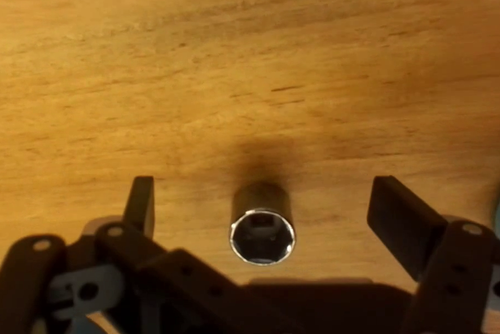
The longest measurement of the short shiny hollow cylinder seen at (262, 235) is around 37 mm.
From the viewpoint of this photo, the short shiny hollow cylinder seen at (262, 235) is 167 mm away.
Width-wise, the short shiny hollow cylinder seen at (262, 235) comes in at 24 mm.
